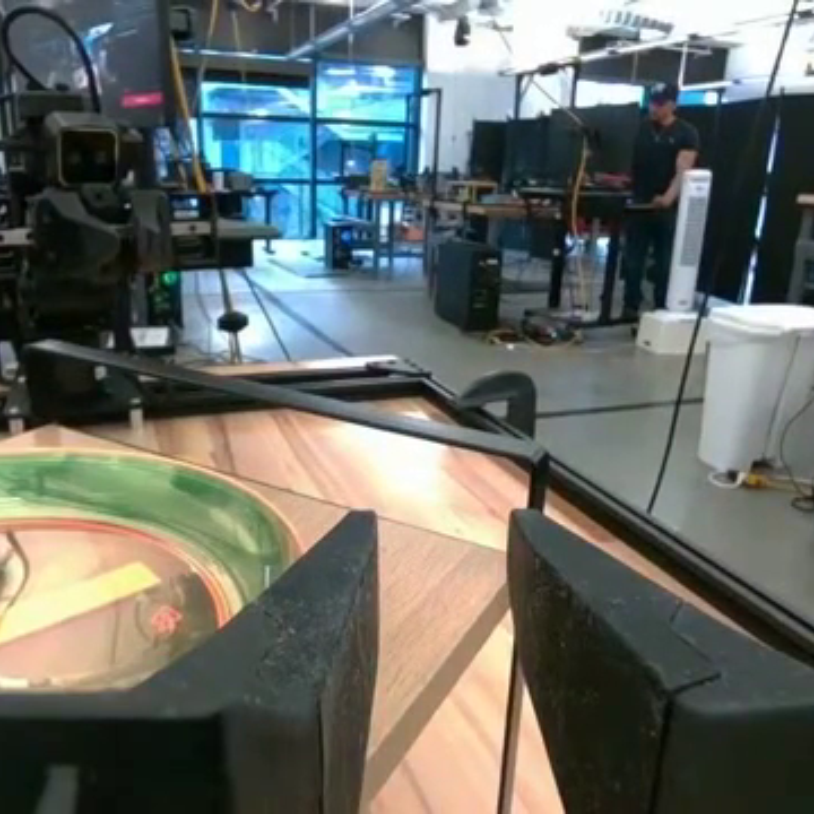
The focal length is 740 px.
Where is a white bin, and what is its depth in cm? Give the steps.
Pixel: (765, 338)
Edge pixels: (707, 385), (811, 392)
Span in pixels = √((811 - 707)² + (392 - 385)²) = 104 px
Real span ≈ 40.9 cm
Distance from the camera = focal length × real span / span in pixels = 740 × 40.9 / 104 = 291.0 cm
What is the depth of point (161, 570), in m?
0.179
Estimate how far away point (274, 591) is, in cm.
7.8
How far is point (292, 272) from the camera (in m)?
6.213
